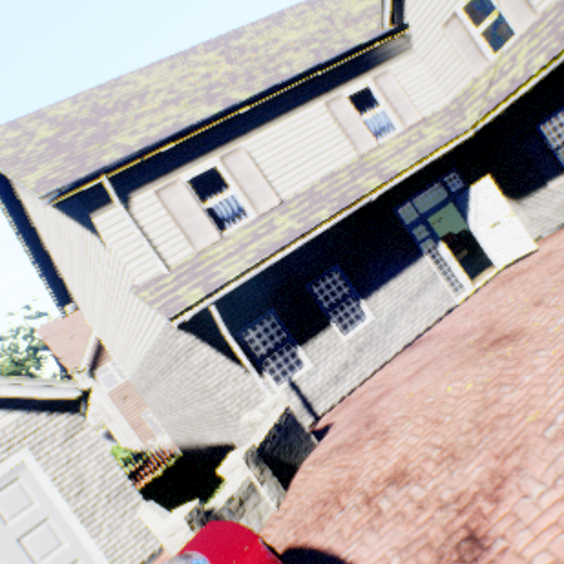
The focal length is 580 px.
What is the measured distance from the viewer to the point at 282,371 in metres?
13.1

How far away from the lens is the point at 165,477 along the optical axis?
20684 mm

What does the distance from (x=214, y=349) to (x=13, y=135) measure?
875cm

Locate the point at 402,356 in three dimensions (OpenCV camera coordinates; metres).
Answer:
(2.79, 1.73, 13.21)

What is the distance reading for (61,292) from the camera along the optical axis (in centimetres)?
2118

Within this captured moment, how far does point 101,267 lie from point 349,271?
19.7 ft

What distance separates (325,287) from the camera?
46.0ft

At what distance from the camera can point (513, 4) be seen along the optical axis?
1341cm

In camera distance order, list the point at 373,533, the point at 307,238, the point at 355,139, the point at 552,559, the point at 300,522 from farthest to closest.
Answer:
the point at 355,139 > the point at 307,238 > the point at 300,522 > the point at 373,533 > the point at 552,559

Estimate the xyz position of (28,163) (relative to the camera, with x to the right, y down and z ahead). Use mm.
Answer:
(-5805, -2703, 13924)

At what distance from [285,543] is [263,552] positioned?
2.67m

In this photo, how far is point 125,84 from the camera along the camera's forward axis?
18098 mm

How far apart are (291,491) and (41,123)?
43.2 ft

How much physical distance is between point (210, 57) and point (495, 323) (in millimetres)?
12778

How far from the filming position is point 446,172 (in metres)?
15.7

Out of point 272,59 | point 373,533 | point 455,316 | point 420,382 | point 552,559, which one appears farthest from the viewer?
point 272,59

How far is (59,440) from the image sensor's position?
1104 cm

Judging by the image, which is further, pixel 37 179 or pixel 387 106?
pixel 387 106

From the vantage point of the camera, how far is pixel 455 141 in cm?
1415

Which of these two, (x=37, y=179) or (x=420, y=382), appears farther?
(x=37, y=179)

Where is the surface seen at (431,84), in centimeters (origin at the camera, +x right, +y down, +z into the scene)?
(421, -547, 1633)

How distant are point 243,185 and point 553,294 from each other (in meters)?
7.26
